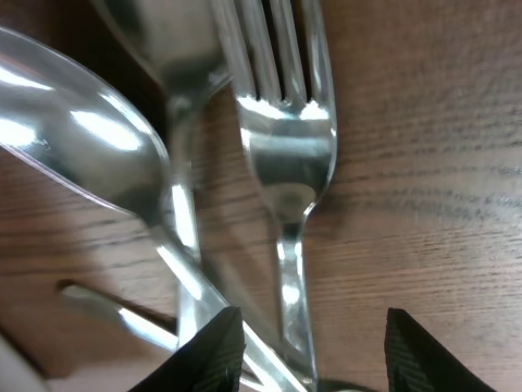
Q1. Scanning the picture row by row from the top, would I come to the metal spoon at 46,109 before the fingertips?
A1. yes

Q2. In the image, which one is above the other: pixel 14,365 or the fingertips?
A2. the fingertips

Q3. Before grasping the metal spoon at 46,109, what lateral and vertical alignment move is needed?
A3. left 6.8 centimeters, up 5.4 centimeters

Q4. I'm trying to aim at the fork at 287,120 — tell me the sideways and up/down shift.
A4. left 0.6 centimeters, up 5.0 centimeters

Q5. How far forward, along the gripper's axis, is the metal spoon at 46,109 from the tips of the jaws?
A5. around 1.8 centimeters

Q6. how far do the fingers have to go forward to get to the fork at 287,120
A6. around 2.1 centimeters

